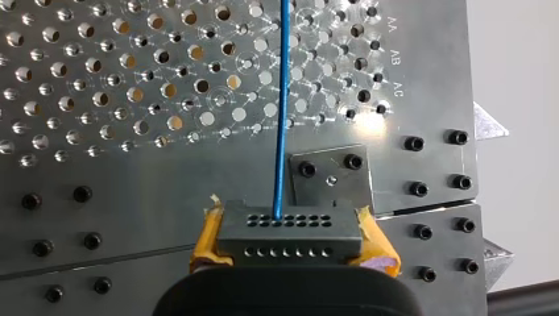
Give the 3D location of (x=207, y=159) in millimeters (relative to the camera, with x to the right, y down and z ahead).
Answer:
(-46, -6, 249)

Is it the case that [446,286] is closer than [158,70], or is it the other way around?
[158,70]

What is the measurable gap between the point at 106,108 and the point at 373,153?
16.8cm

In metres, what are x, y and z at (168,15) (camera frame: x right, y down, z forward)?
(-0.067, -0.091, 0.235)

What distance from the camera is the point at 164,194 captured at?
0.25 m

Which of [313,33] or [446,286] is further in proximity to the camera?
[446,286]

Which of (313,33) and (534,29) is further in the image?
(534,29)

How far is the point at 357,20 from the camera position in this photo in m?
0.24

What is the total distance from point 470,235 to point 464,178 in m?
0.04

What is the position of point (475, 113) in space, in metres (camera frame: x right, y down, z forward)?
(0.135, -0.039, 0.278)

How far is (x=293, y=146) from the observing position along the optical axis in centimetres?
25.3

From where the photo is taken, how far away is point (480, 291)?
11.00 inches

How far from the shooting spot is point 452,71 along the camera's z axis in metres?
0.26

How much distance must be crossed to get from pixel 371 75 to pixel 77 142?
185 millimetres

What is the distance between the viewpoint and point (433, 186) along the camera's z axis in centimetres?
26.6

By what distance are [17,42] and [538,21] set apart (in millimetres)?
344

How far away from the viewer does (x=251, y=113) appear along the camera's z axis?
24.7 cm

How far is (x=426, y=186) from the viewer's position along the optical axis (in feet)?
0.86

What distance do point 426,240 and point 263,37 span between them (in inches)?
6.74

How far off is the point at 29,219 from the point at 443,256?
269 mm

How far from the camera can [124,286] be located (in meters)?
0.26
